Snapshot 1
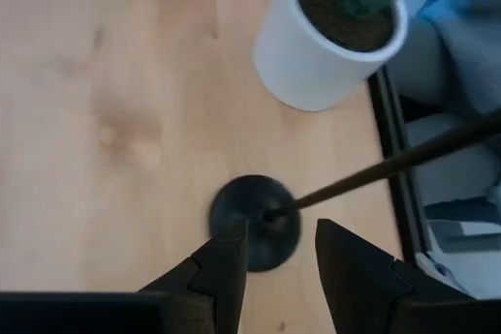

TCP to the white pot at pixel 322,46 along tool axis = 123 millimetres
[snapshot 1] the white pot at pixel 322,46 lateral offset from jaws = 35 millimetres right
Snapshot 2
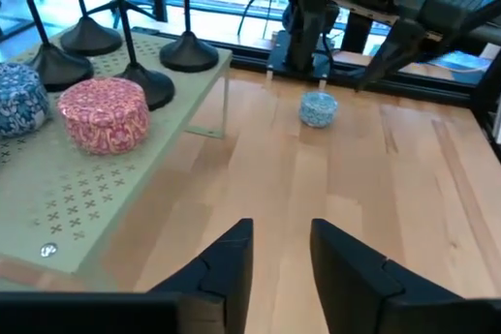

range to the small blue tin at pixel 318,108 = 504 millimetres
